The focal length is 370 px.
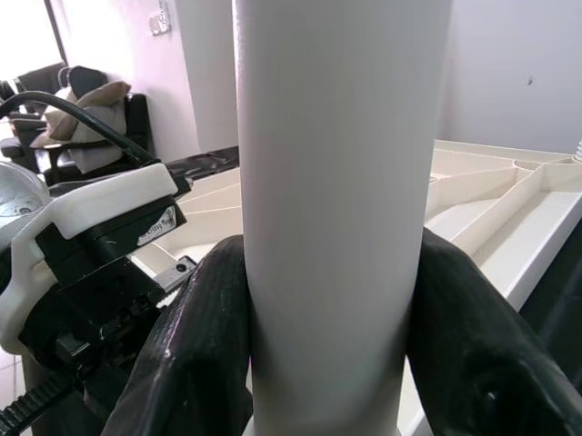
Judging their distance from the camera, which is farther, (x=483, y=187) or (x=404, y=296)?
(x=483, y=187)

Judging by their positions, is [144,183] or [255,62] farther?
[144,183]

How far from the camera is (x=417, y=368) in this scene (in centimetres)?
6.8

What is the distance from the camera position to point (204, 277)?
68 millimetres

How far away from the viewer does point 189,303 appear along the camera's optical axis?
6.2cm

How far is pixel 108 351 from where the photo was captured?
0.155 m

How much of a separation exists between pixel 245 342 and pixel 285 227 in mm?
24

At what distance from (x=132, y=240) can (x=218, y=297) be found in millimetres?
82

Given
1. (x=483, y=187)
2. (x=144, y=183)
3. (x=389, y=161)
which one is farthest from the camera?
(x=483, y=187)

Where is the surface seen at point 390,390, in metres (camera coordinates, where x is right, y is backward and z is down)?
(0.020, -0.072, 0.036)

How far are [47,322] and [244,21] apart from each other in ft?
0.504

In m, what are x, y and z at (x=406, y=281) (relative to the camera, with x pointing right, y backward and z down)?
(0.021, -0.067, 0.013)

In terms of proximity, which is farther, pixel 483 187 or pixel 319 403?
pixel 483 187

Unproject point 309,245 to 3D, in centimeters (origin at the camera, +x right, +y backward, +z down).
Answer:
(0.3, -6.2, 0.6)

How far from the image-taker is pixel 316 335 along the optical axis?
65mm

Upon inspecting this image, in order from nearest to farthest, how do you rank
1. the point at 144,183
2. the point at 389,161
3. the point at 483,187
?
the point at 389,161
the point at 144,183
the point at 483,187

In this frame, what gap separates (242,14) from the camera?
0.197 feet

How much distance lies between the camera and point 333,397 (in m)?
0.069

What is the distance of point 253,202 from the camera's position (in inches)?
2.59

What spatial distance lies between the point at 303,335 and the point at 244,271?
0.017 metres

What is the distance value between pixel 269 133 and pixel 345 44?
0.059 feet

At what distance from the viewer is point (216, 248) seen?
0.248 feet
